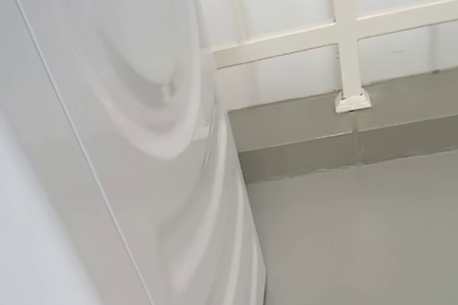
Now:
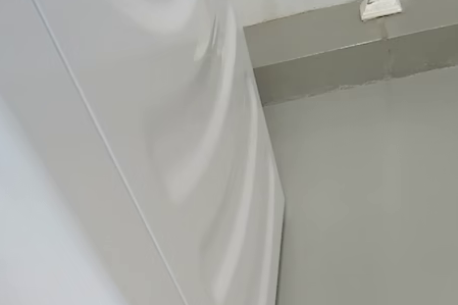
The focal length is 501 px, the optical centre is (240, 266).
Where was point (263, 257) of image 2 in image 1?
out of view
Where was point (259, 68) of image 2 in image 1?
[244, 152]
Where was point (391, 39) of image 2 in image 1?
[361, 132]
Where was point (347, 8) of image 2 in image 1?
[322, 100]
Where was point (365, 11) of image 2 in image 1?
[339, 105]
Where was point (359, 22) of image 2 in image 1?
[333, 115]
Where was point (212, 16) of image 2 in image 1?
[208, 128]
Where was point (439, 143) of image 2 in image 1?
[403, 225]
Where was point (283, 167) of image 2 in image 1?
[266, 242]
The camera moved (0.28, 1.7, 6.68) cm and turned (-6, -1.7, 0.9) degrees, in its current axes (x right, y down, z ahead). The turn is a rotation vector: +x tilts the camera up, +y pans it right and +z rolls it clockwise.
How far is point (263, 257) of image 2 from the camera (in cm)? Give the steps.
Same point in image 1: out of view, so can't triangulate
Estimated depth ~ 47.2 cm
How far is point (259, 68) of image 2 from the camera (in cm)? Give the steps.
Same point in image 1: (244, 152)
Lens distortion: small
With the camera's turn undone = (244, 152) rotated by (6, 1.7, -0.9) degrees = (257, 95)
Disparity in y = 95 - 68 = 27 px
Pixels from centre = 95 - 266 = -171 px
Depth = (focal length * move down - pixels from centre * move ahead) / disparity = (501 * 1.7 - (-171) * 6.68) / 27 = (851.7 - (-1142.28)) / 27 = 1993.98 / 27 = 73.9 cm
